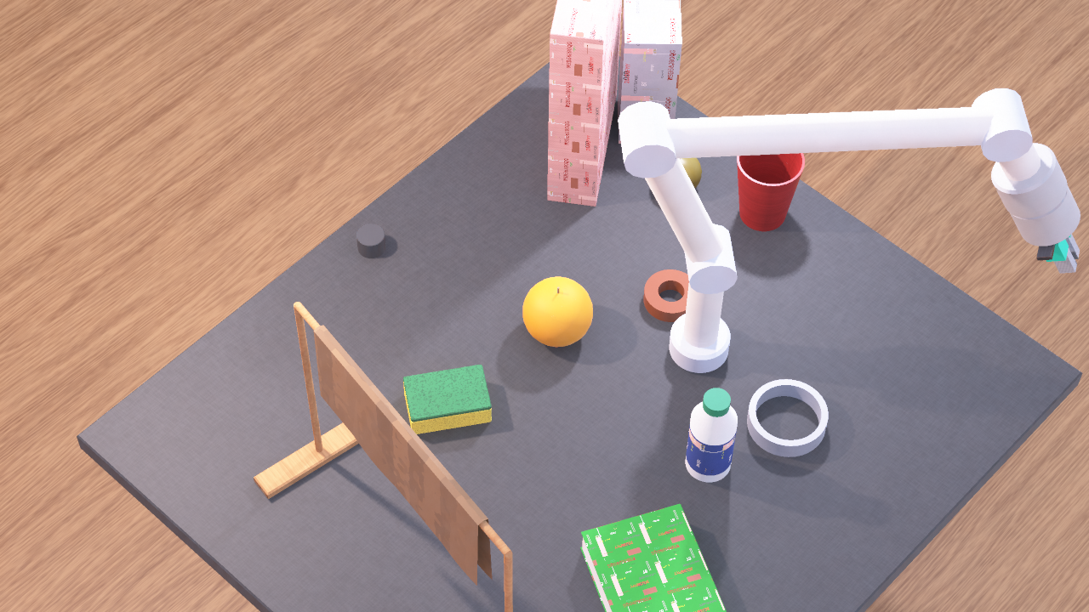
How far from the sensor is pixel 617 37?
2559 mm

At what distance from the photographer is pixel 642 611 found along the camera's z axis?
222.0 centimetres

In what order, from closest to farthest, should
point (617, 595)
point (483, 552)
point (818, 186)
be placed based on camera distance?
1. point (483, 552)
2. point (617, 595)
3. point (818, 186)

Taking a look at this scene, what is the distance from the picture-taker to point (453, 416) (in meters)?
2.374

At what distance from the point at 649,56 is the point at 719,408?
1.620 feet

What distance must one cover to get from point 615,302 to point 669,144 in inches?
16.72

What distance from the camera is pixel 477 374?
2.398 metres

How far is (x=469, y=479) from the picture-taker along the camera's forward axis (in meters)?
2.355

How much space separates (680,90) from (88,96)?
3.351ft

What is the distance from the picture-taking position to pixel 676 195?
2186 mm

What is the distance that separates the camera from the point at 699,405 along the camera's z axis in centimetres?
229.1

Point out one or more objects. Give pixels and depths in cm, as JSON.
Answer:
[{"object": "cylinder", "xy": [371, 240], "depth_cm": 252.0}]

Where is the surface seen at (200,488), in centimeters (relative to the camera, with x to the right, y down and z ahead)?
(-39.1, 20.7, 234.6)

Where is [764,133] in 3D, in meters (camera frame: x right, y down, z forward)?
(0.228, -0.180, 2.142)

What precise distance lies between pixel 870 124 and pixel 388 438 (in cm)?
60.2

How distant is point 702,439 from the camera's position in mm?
2288

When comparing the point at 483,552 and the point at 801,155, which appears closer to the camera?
the point at 483,552

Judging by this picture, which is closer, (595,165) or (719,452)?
(719,452)
